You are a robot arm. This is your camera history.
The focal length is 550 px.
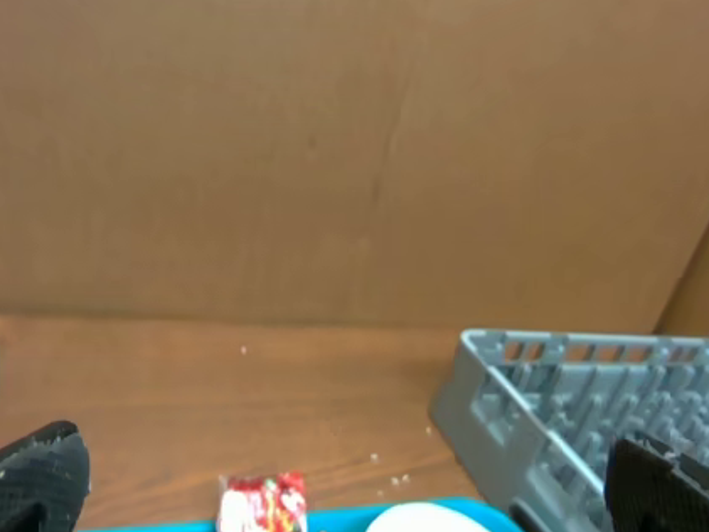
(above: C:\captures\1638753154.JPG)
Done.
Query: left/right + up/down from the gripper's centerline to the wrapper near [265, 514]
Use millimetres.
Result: left: 62; down: 280
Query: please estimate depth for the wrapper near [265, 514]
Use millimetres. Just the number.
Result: 409
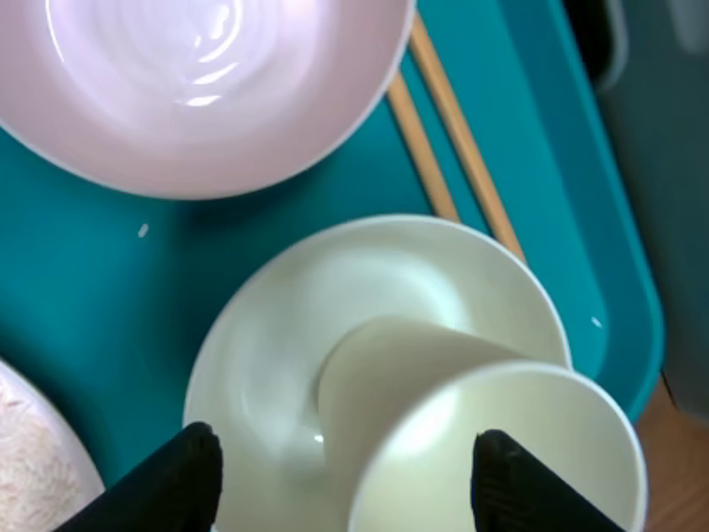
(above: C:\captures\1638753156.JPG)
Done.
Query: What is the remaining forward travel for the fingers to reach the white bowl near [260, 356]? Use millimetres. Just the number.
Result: 78
